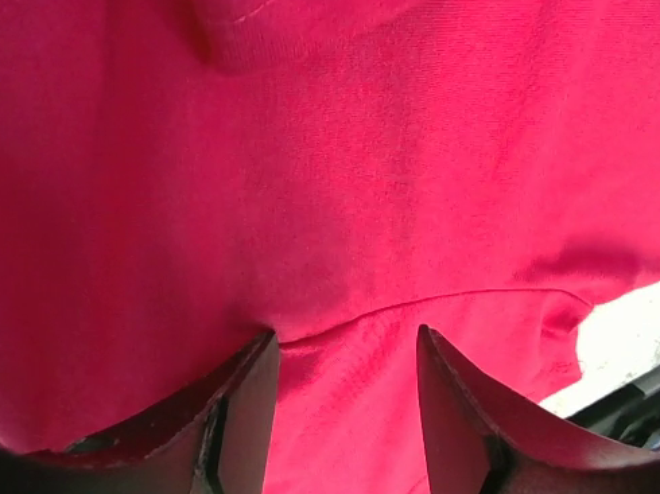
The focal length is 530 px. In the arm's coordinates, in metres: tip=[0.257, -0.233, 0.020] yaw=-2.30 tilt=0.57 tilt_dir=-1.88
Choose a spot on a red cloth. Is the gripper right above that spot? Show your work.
Red cloth: at (181, 154)
Where the gripper would land: (328, 326)
Offset right in the picture ~ -0.033 m
Offset up in the picture ~ 0.063 m
Picture right, in the arm's axes = (cos(yaw), sin(yaw)) = (cos(-2.30), sin(-2.30)) = (-0.666, -0.746)
Picture up, in the arm's axes = (-sin(yaw), cos(yaw)) = (0.746, -0.666)
Move = offset right * picture right + offset up * picture up = -0.033 * (-0.666, -0.746) + 0.063 * (0.746, -0.666) = (0.069, -0.017) m
New position = tip + move = (0.257, -0.233) + (0.069, -0.017) = (0.326, -0.250) m
Length of the move = sqrt(0.069**2 + (-0.017)**2) = 0.071 m
Lined up (within 0.02 m)? 0.071 >= 0.02, so no
